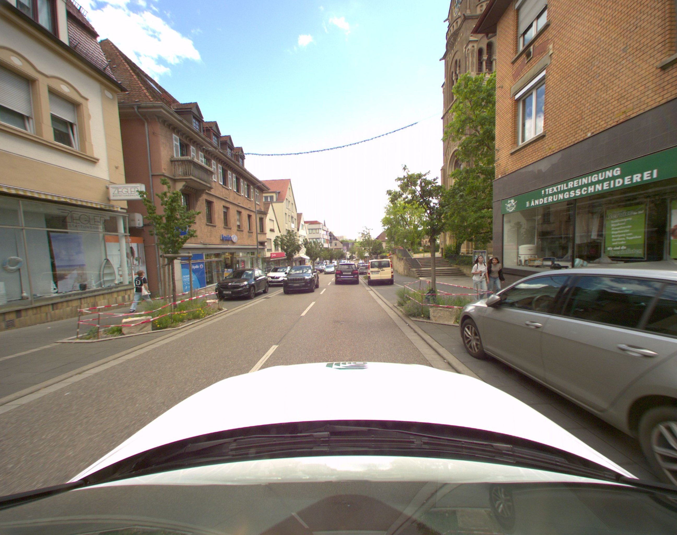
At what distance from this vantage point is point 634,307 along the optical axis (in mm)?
1883

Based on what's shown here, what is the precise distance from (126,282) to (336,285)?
12.3 metres

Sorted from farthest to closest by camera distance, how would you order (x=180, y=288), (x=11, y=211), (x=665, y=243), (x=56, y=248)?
(x=180, y=288), (x=56, y=248), (x=11, y=211), (x=665, y=243)

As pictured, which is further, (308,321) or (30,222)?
(30,222)

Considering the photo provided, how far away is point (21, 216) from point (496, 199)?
16440 mm

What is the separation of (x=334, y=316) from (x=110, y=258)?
34.9 ft

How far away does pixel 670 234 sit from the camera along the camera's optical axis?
5336 mm

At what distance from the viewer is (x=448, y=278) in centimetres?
2009

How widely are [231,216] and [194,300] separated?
13.6m

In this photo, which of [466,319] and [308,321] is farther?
[308,321]

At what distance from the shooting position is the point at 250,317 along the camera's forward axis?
8180mm

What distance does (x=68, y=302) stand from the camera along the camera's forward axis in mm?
8429

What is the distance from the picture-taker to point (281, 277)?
19.7 meters

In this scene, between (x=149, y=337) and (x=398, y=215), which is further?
(x=398, y=215)

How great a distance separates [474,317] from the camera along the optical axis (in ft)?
12.8

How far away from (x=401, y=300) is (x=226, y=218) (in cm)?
1639

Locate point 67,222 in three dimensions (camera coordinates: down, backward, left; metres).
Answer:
(-1.71, -10.22, 11.14)

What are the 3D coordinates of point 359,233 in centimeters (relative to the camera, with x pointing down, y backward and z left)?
(-339, -2664, -166)

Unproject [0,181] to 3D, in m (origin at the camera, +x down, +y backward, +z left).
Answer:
(-2.23, -6.81, 9.22)

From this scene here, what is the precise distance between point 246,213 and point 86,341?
19.4 meters

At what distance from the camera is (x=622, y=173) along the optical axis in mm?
5711

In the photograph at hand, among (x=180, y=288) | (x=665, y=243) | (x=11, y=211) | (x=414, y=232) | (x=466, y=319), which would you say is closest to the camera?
(x=466, y=319)

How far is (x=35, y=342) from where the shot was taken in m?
5.72
